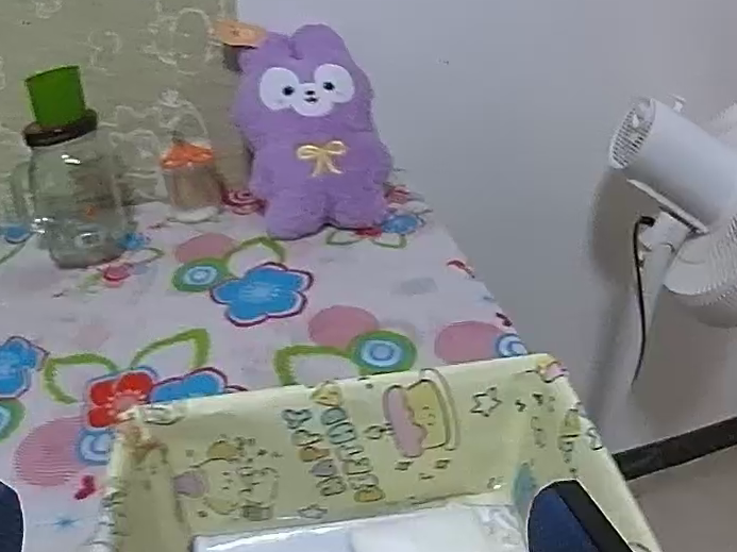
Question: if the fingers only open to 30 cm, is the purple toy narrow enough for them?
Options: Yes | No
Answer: Yes

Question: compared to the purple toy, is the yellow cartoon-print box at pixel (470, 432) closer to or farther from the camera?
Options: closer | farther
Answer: closer

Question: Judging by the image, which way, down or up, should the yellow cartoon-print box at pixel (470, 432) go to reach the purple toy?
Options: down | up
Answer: up

